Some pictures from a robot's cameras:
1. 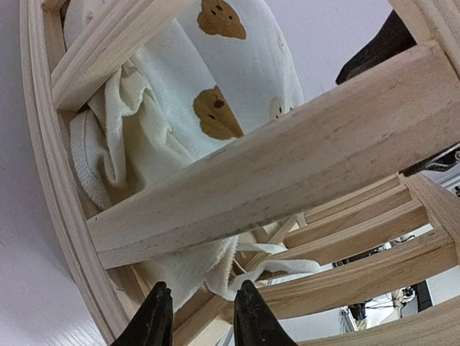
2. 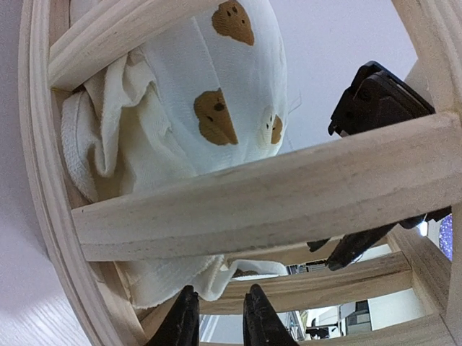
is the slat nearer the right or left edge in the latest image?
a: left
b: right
b
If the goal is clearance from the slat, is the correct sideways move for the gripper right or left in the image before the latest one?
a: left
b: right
a
